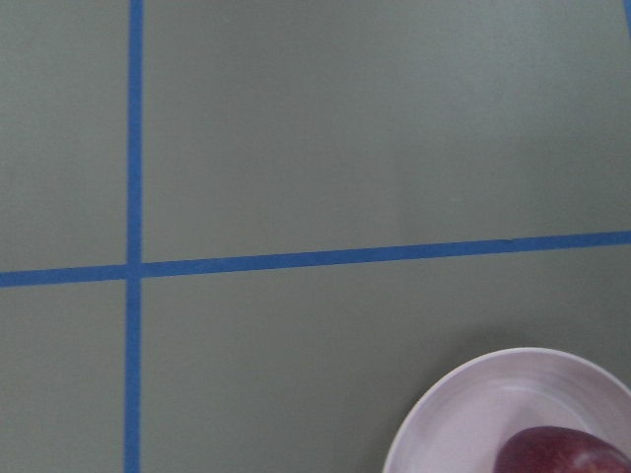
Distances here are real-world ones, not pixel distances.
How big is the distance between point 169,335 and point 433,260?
19.3 cm

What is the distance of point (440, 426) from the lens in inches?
12.01

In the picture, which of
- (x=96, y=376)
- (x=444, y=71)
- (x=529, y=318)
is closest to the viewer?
(x=96, y=376)

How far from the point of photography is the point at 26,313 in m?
0.304

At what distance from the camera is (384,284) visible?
0.327 m

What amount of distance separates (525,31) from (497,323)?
0.770 ft

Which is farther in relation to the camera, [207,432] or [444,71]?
[444,71]

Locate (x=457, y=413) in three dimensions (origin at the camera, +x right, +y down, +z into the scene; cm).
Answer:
(9.6, 11.8, 30.9)

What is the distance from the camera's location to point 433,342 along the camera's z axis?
12.75 inches

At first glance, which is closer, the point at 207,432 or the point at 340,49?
the point at 207,432

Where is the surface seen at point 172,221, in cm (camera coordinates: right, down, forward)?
(-10.1, -1.2, 32.1)

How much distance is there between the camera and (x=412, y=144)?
13.57 inches

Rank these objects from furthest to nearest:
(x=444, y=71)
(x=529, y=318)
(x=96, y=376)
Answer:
(x=444, y=71) > (x=529, y=318) > (x=96, y=376)

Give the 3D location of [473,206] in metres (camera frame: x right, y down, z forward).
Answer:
(0.118, -0.024, 0.342)

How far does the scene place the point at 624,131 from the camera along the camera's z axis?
0.361 m

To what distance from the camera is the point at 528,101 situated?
0.358 metres

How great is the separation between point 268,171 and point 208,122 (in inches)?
2.24

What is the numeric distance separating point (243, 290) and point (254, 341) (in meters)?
0.036

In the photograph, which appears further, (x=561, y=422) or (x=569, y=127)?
(x=569, y=127)

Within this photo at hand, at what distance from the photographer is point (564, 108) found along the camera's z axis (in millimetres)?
360

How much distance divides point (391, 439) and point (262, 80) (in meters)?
0.273

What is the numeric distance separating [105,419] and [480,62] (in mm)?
375

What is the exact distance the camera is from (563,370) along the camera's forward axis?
1.033 ft
